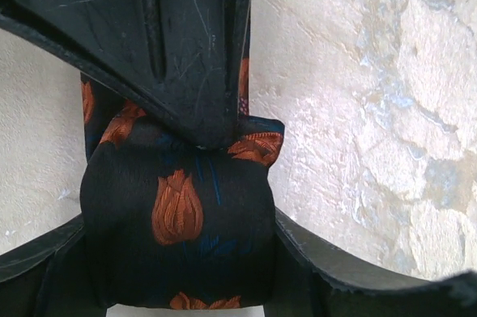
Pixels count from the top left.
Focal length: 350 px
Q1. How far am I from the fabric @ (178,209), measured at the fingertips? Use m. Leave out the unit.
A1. 0.046

